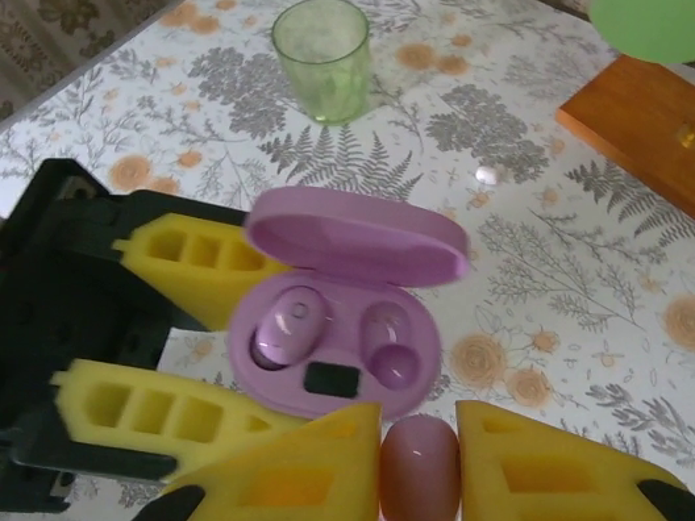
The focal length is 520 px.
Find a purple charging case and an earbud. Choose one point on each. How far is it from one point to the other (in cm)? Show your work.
Purple charging case: pixel (357, 248), depth ≈ 14.1 cm
Earbud: pixel (290, 330), depth ≈ 13.5 cm
Offset across the image ≈ 2.8 cm
Depth offset = 14.1 − 13.5 = 0.6 cm
Total distance = √(offset across the image² + depth offset²) = √(2.8² + 0.6²) = 2.9 cm
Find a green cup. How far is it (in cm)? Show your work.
Position in the image: (321, 34)
Opposite edges: (282, 63), (370, 59)
Size in pixels = √((370 − 282)² + (63 − 59)²) = 88 px
True size ≈ 7.5 cm
Depth = focal length × true size ÷ size in pixels = 520 × 7.5 ÷ 88 = 44.3 cm
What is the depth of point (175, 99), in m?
0.522
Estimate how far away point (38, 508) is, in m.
0.144
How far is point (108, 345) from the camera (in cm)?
17.1
